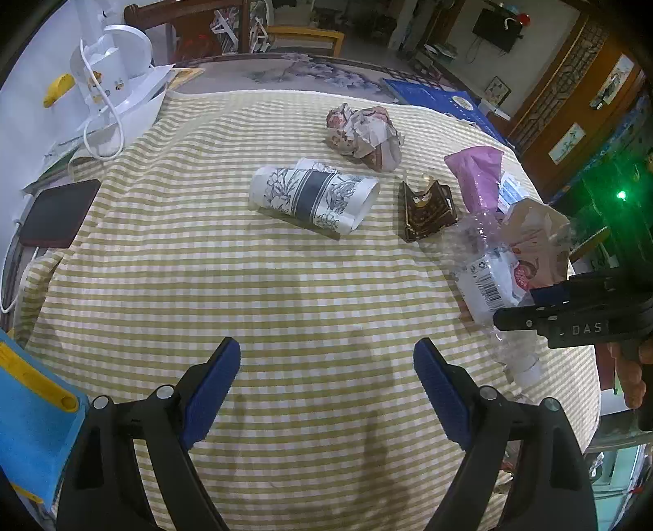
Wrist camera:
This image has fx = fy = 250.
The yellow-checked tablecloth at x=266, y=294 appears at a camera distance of 18 cm.
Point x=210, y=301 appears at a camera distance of 17 cm.
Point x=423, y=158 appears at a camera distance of 29 cm.
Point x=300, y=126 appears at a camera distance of 27 cm.
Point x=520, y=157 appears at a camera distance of 174 cm.
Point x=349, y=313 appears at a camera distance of 18 cm.
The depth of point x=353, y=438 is 14 cm.
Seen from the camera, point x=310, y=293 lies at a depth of 18 cm.
